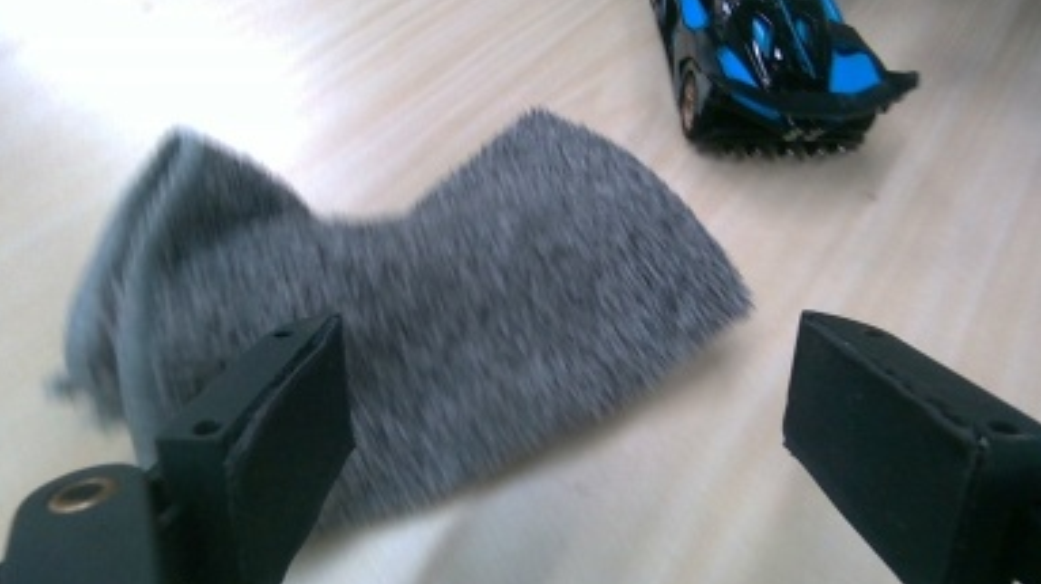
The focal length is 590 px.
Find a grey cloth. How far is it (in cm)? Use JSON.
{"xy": [525, 300], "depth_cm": 16.6}
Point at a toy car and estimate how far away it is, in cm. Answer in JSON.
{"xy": [786, 85], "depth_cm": 19.8}
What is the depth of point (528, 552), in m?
0.14
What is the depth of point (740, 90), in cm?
19.4
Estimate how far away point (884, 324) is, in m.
0.18
